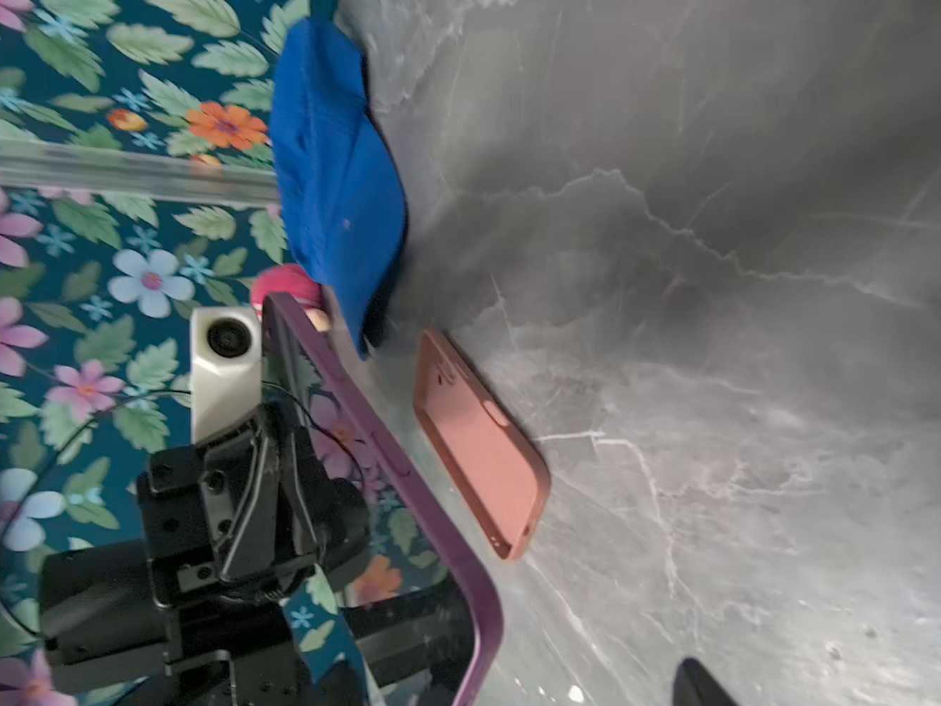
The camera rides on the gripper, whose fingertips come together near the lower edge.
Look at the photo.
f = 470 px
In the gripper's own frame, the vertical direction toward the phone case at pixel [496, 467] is down.
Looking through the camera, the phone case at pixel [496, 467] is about 29.4 cm away.
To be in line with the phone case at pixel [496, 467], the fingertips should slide 0.4 cm to the left.
